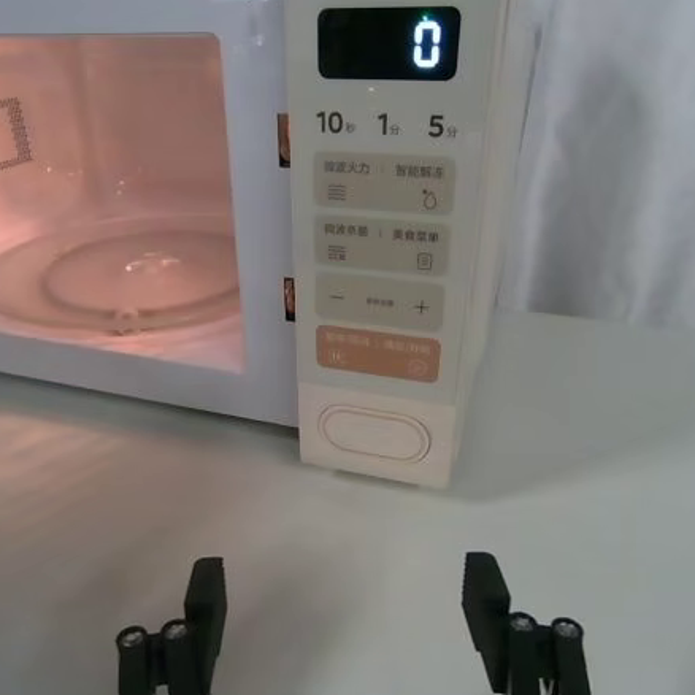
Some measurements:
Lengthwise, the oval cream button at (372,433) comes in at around 5.6 centimetres.
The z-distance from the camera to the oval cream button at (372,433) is 31.7 centimetres.
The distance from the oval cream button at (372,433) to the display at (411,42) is 17.7 centimetres.
